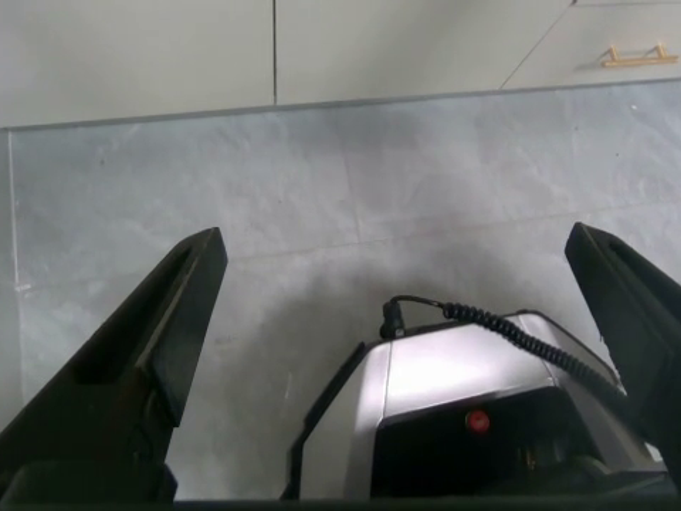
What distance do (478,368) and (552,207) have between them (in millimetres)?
487

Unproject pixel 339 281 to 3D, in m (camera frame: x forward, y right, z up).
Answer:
(0.834, -0.001, -0.047)

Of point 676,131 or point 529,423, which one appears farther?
point 676,131

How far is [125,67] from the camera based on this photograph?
23.77 inches

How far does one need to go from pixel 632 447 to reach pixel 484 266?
421mm

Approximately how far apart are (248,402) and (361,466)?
0.984 ft

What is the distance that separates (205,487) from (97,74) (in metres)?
0.624

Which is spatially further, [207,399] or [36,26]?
[207,399]

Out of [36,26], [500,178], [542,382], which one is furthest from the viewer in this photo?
[500,178]

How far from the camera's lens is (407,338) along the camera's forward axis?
1.903 ft

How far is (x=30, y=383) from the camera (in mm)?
732

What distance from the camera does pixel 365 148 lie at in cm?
89.0

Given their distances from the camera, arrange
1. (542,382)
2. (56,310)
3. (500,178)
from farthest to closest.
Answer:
(500,178), (56,310), (542,382)

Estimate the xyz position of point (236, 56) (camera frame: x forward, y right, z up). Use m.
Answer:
(0.616, -0.137, 0.263)

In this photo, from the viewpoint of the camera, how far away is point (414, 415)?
56.6cm

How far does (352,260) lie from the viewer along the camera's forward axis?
0.845 metres

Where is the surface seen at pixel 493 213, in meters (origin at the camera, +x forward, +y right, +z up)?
(0.903, 0.303, 0.084)

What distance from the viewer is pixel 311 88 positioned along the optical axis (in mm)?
726

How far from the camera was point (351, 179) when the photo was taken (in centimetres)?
87.4

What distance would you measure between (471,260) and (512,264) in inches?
3.39

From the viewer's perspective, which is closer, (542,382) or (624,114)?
(542,382)

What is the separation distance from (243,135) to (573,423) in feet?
2.333

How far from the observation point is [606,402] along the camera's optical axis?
559mm
